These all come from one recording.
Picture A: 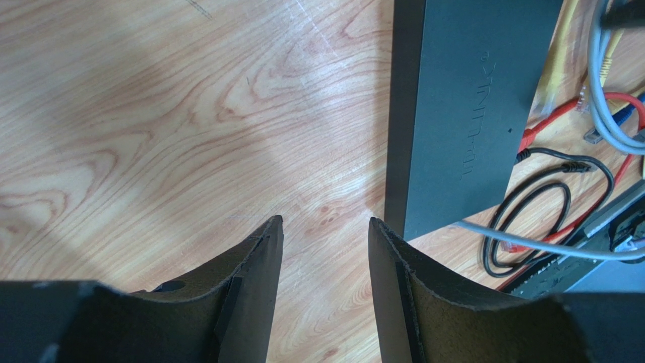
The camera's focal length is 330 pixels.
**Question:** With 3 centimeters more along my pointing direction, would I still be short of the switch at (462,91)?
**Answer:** Yes

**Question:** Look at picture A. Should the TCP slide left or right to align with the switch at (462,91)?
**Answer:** Looks like right.

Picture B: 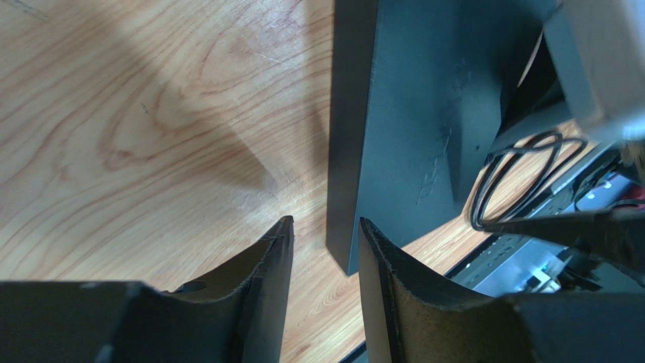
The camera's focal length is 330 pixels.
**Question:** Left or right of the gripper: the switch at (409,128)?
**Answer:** It's right for the switch at (409,128).

